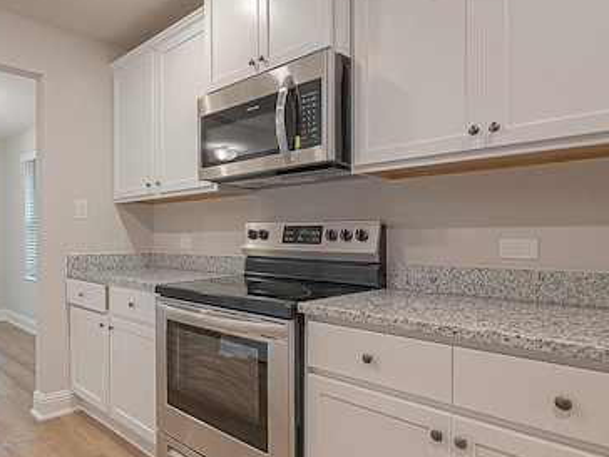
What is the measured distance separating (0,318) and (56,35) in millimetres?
4643

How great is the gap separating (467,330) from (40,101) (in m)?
2.81

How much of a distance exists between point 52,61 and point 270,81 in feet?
5.85

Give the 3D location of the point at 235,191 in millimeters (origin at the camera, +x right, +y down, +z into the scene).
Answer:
(-410, -207, 2520)

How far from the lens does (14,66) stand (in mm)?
2552

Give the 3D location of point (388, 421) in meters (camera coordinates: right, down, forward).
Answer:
(0.24, 0.58, 1.41)

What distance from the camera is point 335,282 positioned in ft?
6.88

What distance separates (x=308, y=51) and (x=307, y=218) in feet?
2.72

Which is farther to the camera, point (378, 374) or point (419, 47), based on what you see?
point (419, 47)

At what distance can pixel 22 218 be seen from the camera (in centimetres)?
533

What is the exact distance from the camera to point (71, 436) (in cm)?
247

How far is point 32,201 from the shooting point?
5.12 metres

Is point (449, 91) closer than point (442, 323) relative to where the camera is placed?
No

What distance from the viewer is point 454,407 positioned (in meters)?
1.30

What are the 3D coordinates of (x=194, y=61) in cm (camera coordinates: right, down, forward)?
(-63, -94, 249)

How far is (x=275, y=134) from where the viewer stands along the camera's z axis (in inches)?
75.3

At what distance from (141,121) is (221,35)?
3.18 feet

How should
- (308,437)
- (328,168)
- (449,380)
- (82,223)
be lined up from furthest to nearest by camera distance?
(82,223) → (328,168) → (308,437) → (449,380)

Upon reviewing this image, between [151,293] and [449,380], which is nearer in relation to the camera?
[449,380]

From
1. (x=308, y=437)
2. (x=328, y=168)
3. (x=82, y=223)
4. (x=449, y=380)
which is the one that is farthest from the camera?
(x=82, y=223)

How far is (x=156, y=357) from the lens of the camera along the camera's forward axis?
208 centimetres

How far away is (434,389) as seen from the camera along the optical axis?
1324 mm

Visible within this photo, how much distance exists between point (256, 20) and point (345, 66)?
49cm
